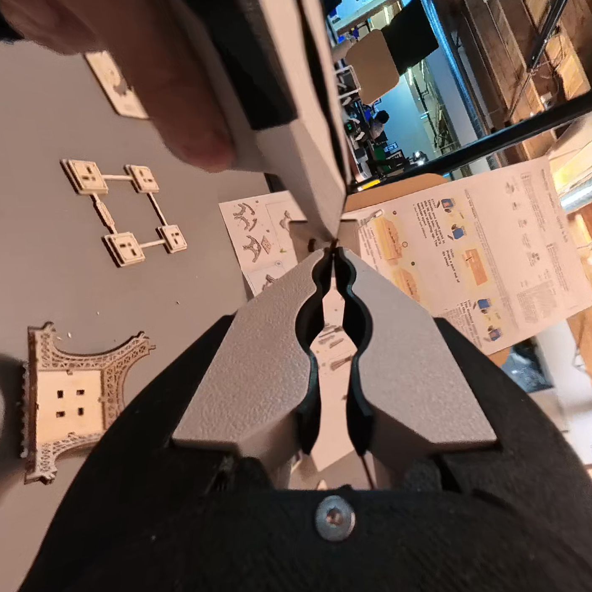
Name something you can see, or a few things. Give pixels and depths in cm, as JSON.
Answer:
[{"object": "silver screw", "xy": [335, 517], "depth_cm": 5.4}]

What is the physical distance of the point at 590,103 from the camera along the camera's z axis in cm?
70.5

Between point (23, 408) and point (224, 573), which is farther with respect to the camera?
point (23, 408)

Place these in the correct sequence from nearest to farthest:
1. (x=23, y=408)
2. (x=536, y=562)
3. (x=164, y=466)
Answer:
1. (x=536, y=562)
2. (x=164, y=466)
3. (x=23, y=408)

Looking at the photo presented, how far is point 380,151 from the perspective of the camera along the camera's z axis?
456.0 cm

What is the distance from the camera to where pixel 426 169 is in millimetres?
858

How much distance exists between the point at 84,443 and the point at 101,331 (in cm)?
7.3

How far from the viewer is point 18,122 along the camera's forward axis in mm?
244

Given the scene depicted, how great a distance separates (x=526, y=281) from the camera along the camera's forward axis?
539mm

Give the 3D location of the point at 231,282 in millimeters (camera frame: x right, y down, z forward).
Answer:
(-70, -18, 403)

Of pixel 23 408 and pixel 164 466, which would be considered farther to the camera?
pixel 23 408

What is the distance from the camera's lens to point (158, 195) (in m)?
0.342

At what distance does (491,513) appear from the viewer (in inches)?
1.91

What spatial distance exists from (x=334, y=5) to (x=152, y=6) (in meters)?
4.985

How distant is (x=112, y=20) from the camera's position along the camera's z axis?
8.5cm

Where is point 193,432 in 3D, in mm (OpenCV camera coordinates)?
(-19, 26, 69)

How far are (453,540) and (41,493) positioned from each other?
216mm

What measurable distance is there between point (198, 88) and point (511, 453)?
0.387 ft
